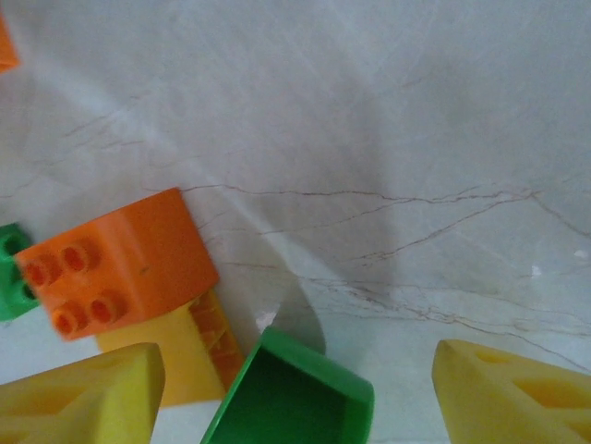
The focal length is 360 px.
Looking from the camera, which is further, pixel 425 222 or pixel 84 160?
pixel 84 160

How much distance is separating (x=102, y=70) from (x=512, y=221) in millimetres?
118

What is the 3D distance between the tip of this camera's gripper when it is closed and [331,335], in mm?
19

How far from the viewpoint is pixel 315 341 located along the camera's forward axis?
0.364 ft

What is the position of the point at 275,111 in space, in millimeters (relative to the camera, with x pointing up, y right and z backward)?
(29, -4, -94)

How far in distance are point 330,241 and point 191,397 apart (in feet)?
0.213

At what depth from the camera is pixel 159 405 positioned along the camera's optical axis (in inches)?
3.60

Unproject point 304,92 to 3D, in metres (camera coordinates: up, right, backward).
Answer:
(0.033, 0.003, -0.091)

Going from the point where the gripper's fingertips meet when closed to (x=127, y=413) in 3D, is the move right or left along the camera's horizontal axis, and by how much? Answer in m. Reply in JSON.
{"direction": "left", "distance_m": 0.036}

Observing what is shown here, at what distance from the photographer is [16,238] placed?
126 mm

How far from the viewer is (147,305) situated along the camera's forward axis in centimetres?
10.0

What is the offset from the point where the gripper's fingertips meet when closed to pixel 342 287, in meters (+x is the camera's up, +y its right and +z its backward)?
(0.017, 0.013, -0.011)

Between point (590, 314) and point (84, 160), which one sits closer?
point (590, 314)

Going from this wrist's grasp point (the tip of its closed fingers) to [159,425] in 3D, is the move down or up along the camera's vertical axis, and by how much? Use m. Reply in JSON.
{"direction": "down", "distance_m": 0.044}

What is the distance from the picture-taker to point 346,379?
0.302 feet

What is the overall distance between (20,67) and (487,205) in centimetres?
14.1

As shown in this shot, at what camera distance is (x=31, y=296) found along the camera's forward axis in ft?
0.416

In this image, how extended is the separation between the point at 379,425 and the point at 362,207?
0.232 ft

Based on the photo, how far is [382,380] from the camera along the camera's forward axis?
108 mm

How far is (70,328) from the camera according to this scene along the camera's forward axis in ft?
0.352

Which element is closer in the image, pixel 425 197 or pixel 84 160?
pixel 425 197

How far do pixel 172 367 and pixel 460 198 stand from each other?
0.310 feet

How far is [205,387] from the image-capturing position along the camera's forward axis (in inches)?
4.28

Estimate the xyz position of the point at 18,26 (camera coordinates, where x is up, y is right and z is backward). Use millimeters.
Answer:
(59, -81, -108)

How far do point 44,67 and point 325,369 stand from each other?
0.394 ft
